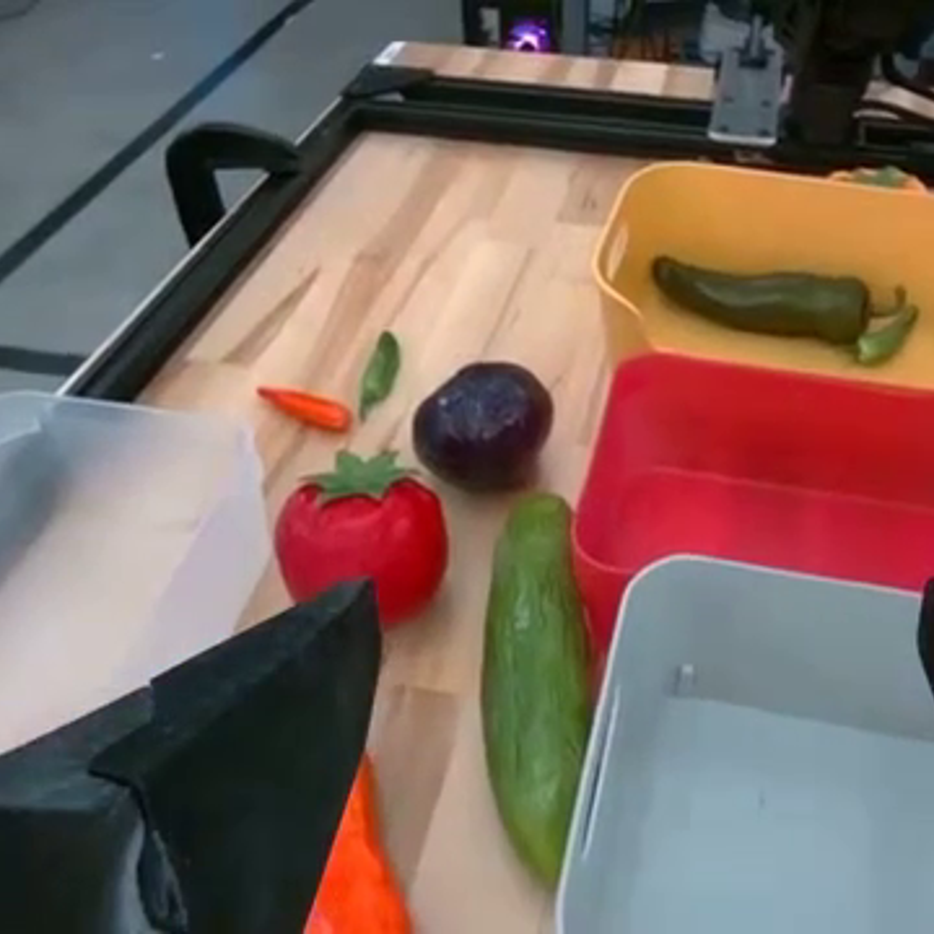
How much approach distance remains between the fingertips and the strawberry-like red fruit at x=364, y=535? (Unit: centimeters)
19.2cm
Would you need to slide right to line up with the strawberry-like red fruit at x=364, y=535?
nope
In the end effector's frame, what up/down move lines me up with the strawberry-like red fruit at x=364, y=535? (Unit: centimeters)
down 7.3cm
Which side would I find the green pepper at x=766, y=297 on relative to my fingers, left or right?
right
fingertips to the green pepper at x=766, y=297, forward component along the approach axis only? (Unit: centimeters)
39.5cm
